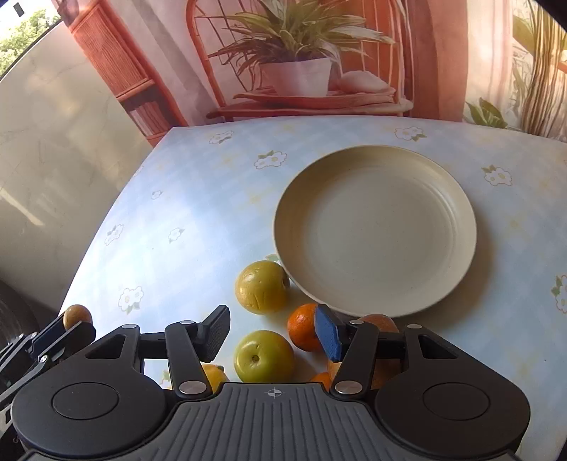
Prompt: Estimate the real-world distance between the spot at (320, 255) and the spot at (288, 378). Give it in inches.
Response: 5 inches.

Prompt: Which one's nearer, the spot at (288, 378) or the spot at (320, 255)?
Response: The spot at (288, 378).

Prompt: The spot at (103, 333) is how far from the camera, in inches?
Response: 11 inches.

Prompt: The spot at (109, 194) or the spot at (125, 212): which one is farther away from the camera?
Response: The spot at (109, 194).

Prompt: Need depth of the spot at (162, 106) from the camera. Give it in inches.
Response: 23 inches.

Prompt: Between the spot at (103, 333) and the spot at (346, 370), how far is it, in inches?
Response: 13 inches.

